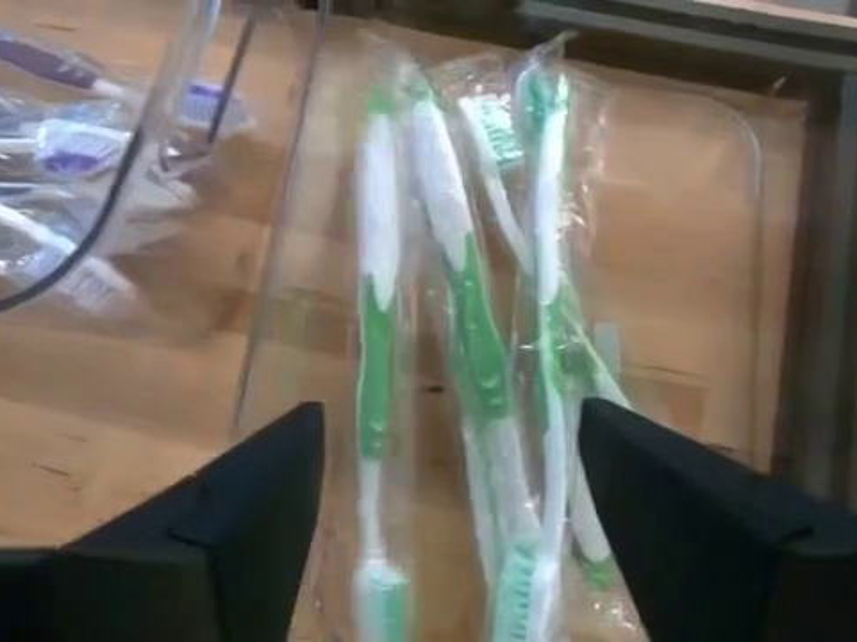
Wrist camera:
**Approach-axis distance from fingertips to the toothbrush located at (379, 578), please. Give it in metres.**
About 0.051 m

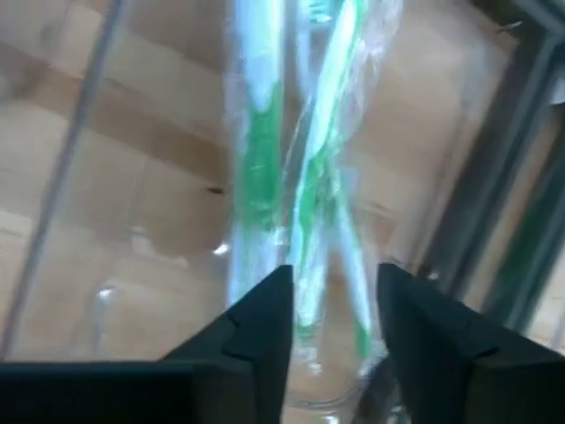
**Approach-axis distance from fingertips to the toothbrush located at (263, 245), please. Give it in metres.**
About 0.051 m

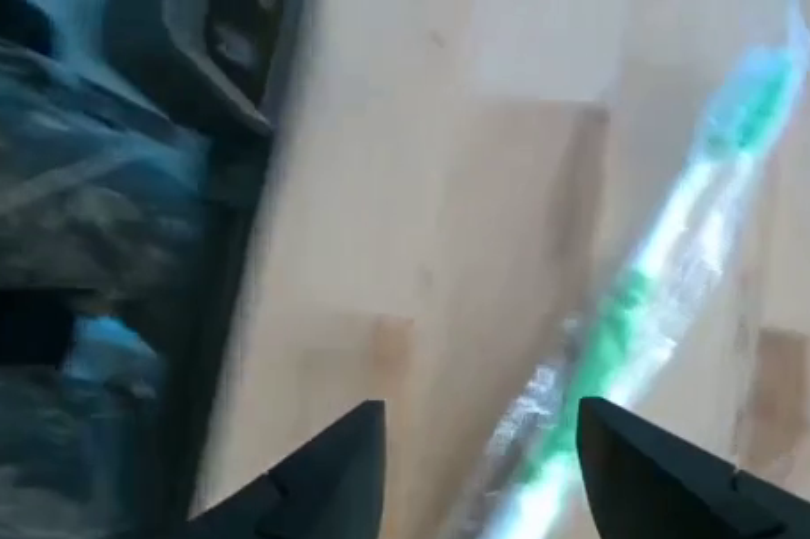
**Approach-axis distance from fingertips to the toothbrush, please. Give it in metres.**
About 0.049 m

